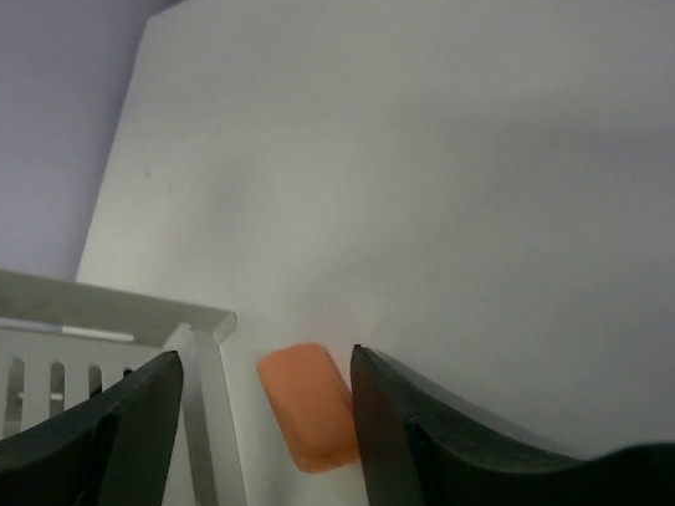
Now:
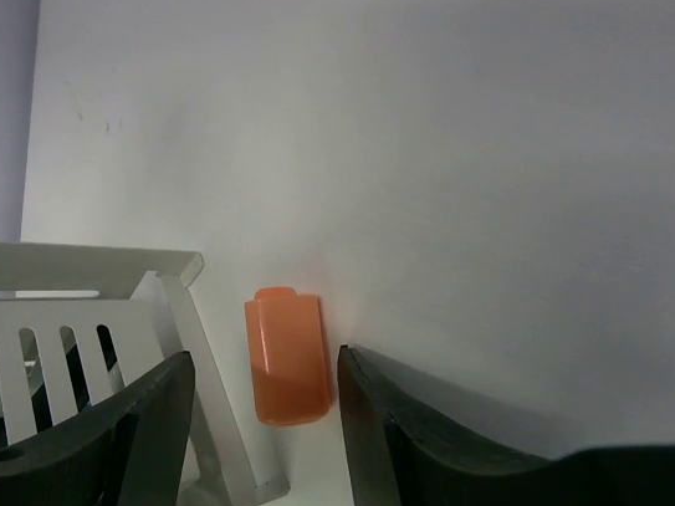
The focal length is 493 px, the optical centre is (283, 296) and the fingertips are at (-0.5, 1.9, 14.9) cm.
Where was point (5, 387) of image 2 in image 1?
[26, 415]
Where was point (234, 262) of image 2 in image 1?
[265, 326]
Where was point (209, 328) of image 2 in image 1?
[232, 385]
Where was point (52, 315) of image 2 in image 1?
[85, 352]
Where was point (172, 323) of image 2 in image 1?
[197, 377]
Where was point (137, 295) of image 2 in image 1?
[169, 346]
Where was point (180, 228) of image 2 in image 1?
[220, 287]
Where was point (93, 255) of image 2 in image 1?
[134, 302]
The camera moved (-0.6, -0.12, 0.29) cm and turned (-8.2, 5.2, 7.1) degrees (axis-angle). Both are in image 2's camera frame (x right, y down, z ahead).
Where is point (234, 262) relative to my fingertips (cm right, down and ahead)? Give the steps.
Same point in image 1: (265, 326)
Lens distortion: small, but the shift is too small to rely on once the turn is undone
Estimated depth: about 19.1 cm
Right of the camera = (x - centre x) * depth / focal length = (234 - 283) * 19.1 / 493 = -1.9 cm
Down from the camera = (y - centre y) * depth / focal length = (262 - 296) * 19.1 / 493 = -1.3 cm
Offset = (right, down, depth) - fingertips = (-1.9, -1.3, 19.1) - (-0.5, 1.9, 14.9) = (-1.4, -3.2, 4.2) cm
Between the fingers? no
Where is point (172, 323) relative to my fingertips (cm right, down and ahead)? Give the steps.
Same point in image 1: (197, 377)
Lens distortion: small, but the shift is too small to rely on once the turn is undone
Estimated depth: about 20.4 cm
Right of the camera = (x - centre x) * depth / focal length = (172 - 283) * 20.4 / 493 = -4.6 cm
Down from the camera = (y - centre y) * depth / focal length = (323 - 296) * 20.4 / 493 = 1.1 cm
Offset = (right, down, depth) - fingertips = (-4.6, 1.1, 20.4) - (-0.5, 1.9, 14.9) = (-4.1, -0.8, 5.5) cm
Between the fingers? no
